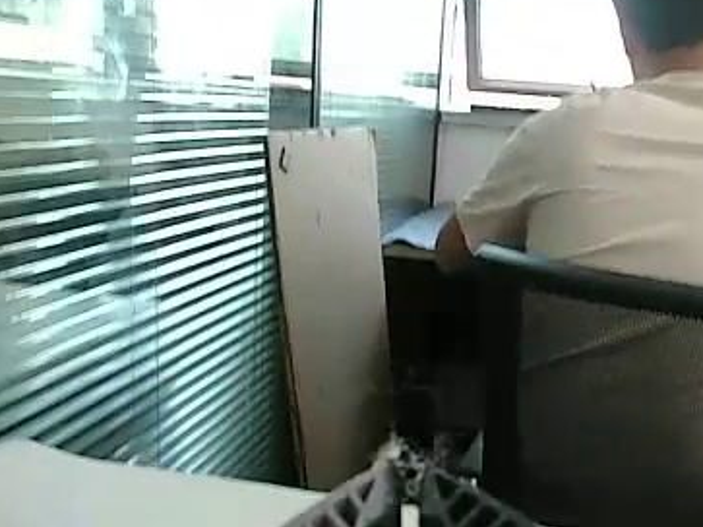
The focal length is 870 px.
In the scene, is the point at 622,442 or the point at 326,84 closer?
the point at 622,442

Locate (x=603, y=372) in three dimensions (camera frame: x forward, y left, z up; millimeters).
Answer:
(759, -225, -97)

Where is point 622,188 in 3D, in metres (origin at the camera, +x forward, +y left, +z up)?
(0.886, -0.280, 0.078)

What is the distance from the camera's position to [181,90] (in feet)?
3.42

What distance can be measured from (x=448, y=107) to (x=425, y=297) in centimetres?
67.0

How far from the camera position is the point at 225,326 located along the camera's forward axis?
3.922 ft

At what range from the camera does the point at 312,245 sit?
131.7cm

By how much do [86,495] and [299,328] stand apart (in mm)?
636

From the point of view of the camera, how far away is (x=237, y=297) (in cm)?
121.5

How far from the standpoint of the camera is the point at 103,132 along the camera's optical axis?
3.041ft

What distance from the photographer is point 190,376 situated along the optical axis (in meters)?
1.13

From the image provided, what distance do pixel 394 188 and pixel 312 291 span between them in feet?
1.74

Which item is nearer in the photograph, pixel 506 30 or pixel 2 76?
pixel 2 76

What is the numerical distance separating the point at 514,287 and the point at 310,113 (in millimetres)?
709

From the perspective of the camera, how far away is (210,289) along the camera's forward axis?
3.769 ft

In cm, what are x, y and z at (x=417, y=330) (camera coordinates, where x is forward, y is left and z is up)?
(162.8, -12.2, -12.5)

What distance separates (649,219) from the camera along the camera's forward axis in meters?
0.87

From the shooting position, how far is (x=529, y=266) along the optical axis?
717 mm

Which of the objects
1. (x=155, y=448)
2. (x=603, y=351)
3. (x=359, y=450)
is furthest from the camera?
(x=359, y=450)

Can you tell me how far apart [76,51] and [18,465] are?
39.4 centimetres

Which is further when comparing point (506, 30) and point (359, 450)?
point (506, 30)

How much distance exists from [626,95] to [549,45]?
1.23 metres

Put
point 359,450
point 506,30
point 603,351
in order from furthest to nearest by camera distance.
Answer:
point 506,30
point 359,450
point 603,351
